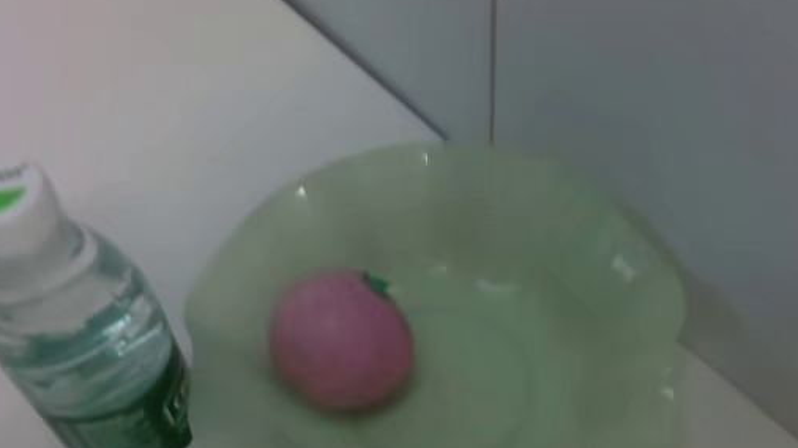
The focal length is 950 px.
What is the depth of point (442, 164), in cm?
46.9
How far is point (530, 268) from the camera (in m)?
0.475
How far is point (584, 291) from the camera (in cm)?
45.6
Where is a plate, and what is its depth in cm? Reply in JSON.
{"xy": [573, 360], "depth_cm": 46.0}
